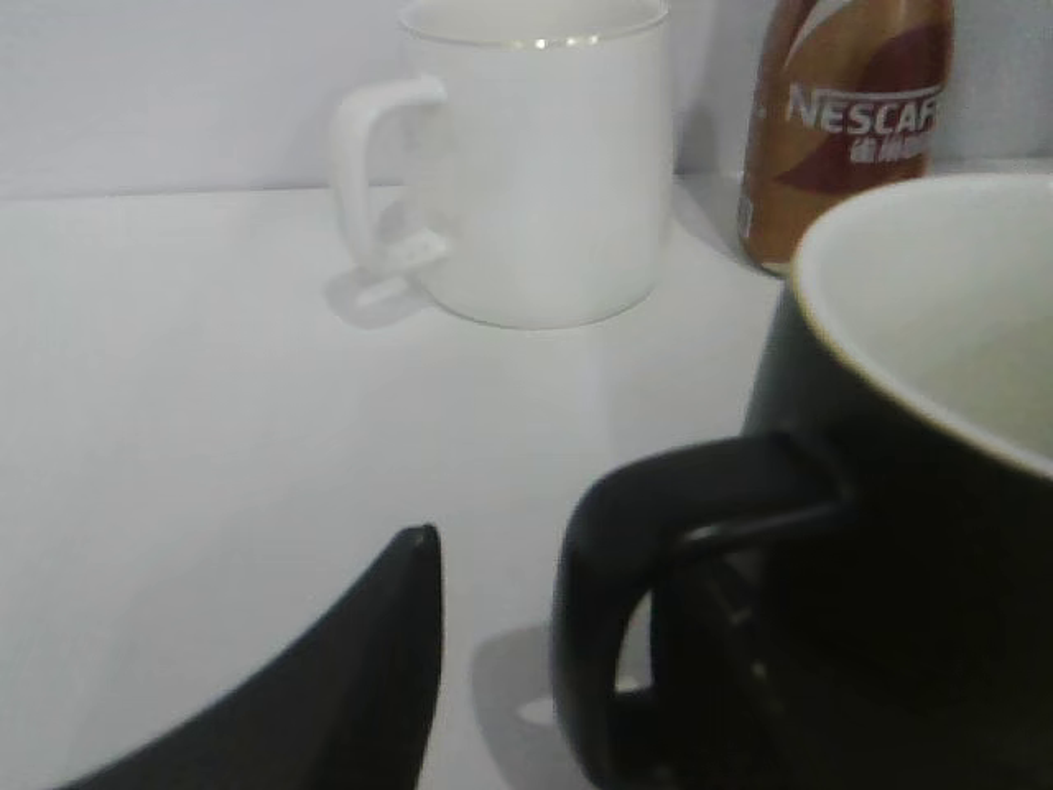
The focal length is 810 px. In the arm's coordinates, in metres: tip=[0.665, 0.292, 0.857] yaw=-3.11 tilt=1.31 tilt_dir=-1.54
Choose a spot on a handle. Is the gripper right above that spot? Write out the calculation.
Handle: at (658, 562)
Where the gripper would land: (542, 738)
Offset right in the picture ≈ 0.013 m
Offset up in the picture ≈ -0.015 m, after correcting for the viewing angle (in raw pixels, the point is above the landing spot)
Picture right, in the arm's axes = (cos(yaw), sin(yaw)) = (cos(-3.11), sin(-3.11)) = (-1.000, -0.032)
Picture up, in the arm's axes = (-sin(yaw), cos(yaw)) = (0.032, -1.000)
Move = offset right × picture right + offset up × picture up = 0.013 × (-1.000, -0.032) + (-0.015) × (0.032, -1.000) = (-0.013, 0.015) m
Target = tip + move = (0.665, 0.292) + (-0.013, 0.015) = (0.652, 0.307) m
Length of the move = √((-0.013)² + 0.015²) = 0.01985 m
Lined up (within 0.02 m)? 0.01985 < 0.02, so yes
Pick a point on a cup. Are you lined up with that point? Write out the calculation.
Cup: at (922, 478)
Where the gripper would land: (542, 738)
Offset right in the picture ≈ 0.036 m
Offset up in the picture ≈ -0.017 m, after correcting for the viewing angle (in raw pixels, the point is above the landing spot)
Picture right, in the arm's axes = (cos(yaw), sin(yaw)) = (cos(-3.11), sin(-3.11)) = (-1.000, -0.032)
Picture up, in the arm's axes = (-sin(yaw), cos(yaw)) = (0.032, -1.000)
Move = offset right × picture right + offset up × picture up = 0.036 × (-1.000, -0.032) + (-0.017) × (0.032, -1.000) = (-0.037, 0.016) m
Target = tip + move = (0.665, 0.292) + (-0.037, 0.016) = (0.628, 0.308) m
Length of the move = √((-0.037)² + 0.016²) = 0.040 m
Lined up (within 0.02 m)? 0.040 ≥ 0.02, so no
